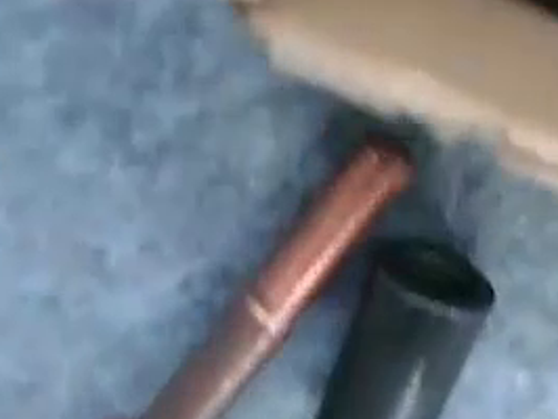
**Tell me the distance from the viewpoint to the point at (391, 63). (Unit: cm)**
roughly 8.1 centimeters

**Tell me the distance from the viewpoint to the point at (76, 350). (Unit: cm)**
roughly 15.2 centimeters

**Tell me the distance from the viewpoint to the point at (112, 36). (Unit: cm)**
roughly 13.1 centimeters

